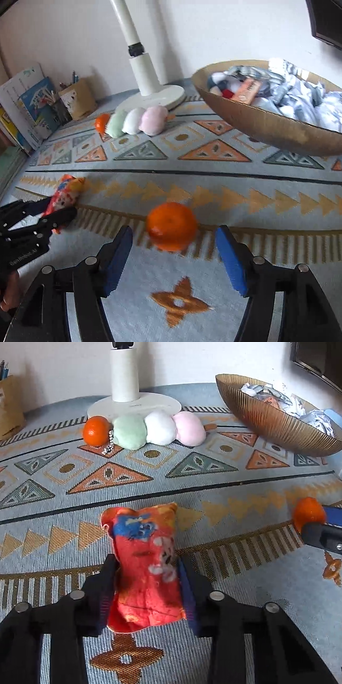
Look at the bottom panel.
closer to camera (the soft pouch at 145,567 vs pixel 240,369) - the soft pouch at 145,567
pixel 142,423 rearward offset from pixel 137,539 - 92 mm
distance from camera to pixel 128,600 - 93 mm
